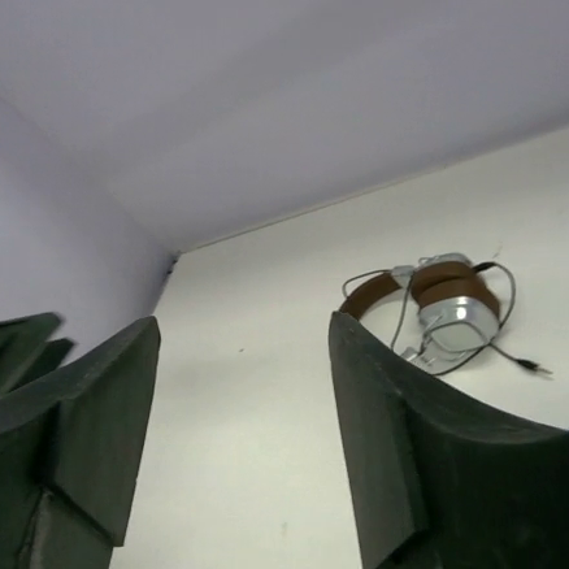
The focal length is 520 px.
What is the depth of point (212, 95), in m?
0.799
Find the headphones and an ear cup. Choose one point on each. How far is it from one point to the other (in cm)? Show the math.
Headphones: pixel (459, 309), depth ~ 49.4 cm
Ear cup: pixel (428, 277), depth ~ 53.8 cm
Offset in the image plane ~ 3.4 cm
Depth offset = 53.8 - 49.4 = 4.4 cm
Distance = sqrt(offset in the image plane**2 + depth offset**2) = sqrt(3.4**2 + 4.4**2) = 5.6 cm
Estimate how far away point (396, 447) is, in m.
0.078
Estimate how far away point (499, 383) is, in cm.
48.6
